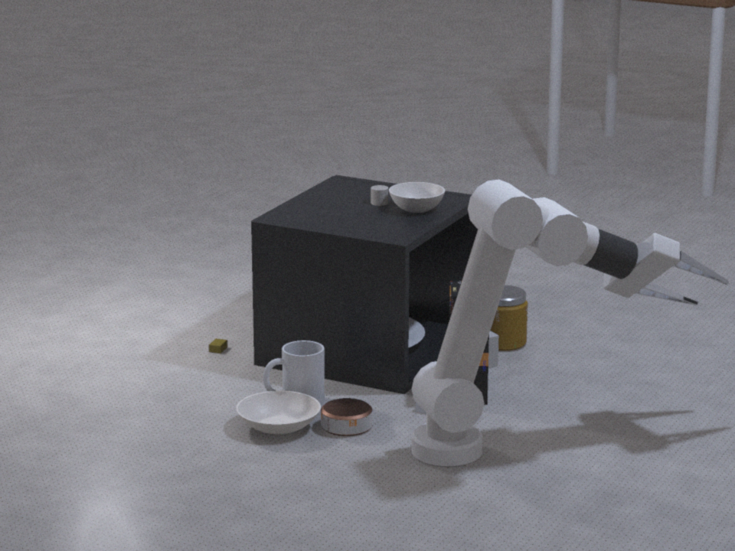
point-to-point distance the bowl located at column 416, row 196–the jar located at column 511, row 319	0.28 m
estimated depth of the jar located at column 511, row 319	3.53 m
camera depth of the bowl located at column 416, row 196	3.50 m
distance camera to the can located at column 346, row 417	3.19 m
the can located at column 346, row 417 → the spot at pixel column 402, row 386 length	0.20 m
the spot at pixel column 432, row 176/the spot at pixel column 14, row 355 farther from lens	the spot at pixel column 432, row 176
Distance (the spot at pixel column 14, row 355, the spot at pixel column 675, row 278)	1.32 m
